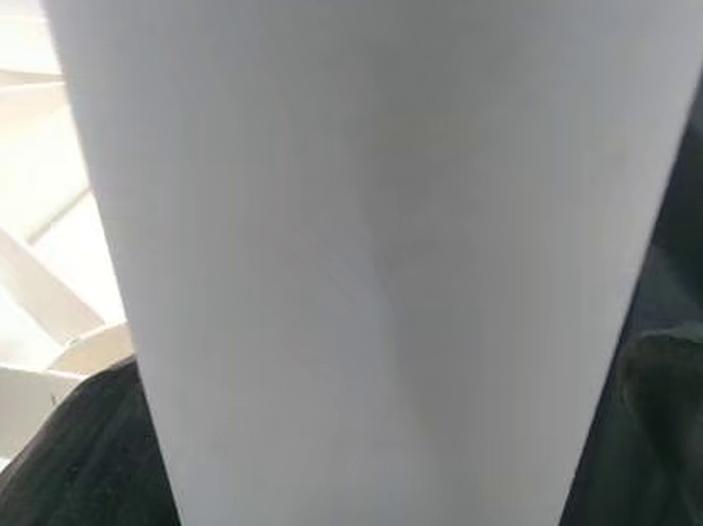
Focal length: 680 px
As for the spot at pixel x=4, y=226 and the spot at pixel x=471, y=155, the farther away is the spot at pixel x=4, y=226.
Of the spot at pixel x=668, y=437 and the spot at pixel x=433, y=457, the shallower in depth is the spot at pixel x=433, y=457.
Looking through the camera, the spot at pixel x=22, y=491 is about 6.0 cm away.
